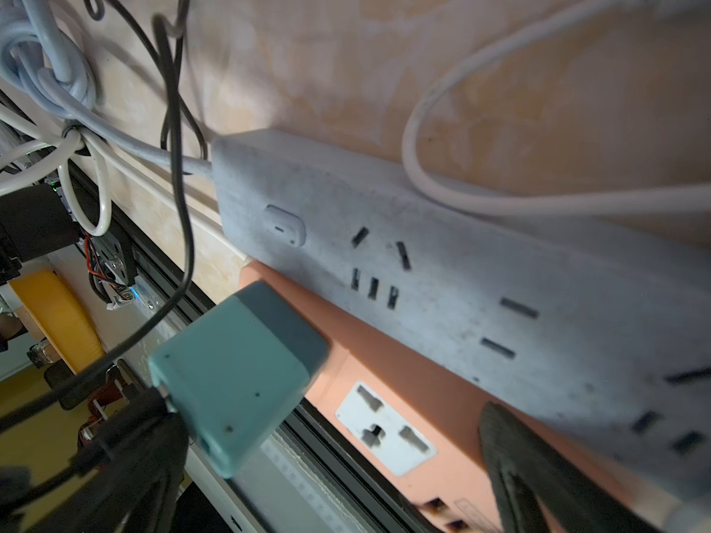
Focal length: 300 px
Estimate the distance between the camera and the point at (265, 427). [cm]

roughly 8.8 cm

I'd like the distance from the camera to the point at (61, 276). [cm]

roughly 58.1 cm

Depth of the point at (311, 282) from the viewer in cm?

roughly 10.7 cm

Verify: the point at (194, 476) has smaller depth from the camera than the point at (490, 496). Yes or no?

no

I want to know how far the point at (472, 372) is from the camera. [cm]

roughly 8.6 cm

